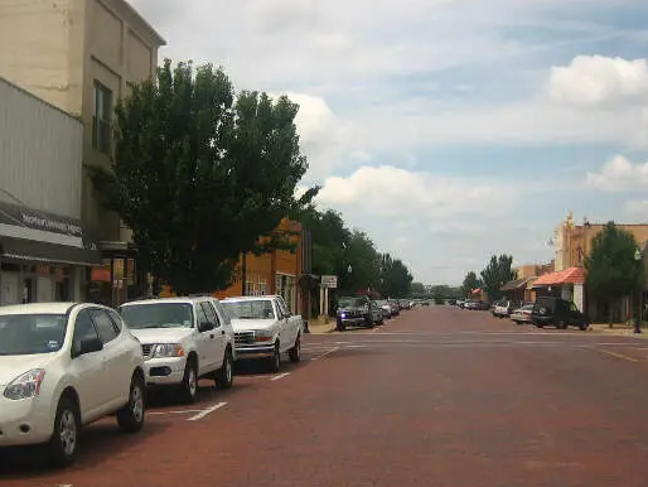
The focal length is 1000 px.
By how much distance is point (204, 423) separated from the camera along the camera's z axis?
14.0 meters

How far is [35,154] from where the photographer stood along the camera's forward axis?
2541 centimetres

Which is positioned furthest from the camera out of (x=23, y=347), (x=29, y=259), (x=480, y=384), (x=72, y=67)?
(x=72, y=67)

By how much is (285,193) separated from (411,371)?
9.11 m

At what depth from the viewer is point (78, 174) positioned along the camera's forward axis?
93.7 feet

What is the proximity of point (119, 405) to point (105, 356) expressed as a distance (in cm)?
81

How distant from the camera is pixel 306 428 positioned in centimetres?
1316

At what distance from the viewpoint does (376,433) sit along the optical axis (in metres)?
12.6

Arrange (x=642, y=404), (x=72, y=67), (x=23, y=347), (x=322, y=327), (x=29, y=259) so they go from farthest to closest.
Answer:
(x=322, y=327) → (x=72, y=67) → (x=29, y=259) → (x=642, y=404) → (x=23, y=347)

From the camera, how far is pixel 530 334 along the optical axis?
47599 mm

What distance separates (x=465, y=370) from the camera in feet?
77.4

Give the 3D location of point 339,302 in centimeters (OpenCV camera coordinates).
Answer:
(91, 338, 5764)

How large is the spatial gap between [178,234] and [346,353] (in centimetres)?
649

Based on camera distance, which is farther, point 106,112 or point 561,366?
point 106,112

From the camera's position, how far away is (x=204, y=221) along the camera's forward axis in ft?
95.0

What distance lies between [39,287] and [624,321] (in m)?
49.5

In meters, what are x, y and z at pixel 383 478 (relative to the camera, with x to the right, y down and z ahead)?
(0.57, 2.24, 9.47)

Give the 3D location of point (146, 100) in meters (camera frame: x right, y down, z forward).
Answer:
(-5.18, -4.18, 29.46)

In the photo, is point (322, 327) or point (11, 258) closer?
point (11, 258)

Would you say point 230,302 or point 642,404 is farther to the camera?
point 230,302

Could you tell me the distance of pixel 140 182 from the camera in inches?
1138

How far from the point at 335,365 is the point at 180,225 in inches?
253

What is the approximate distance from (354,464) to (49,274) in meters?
18.1
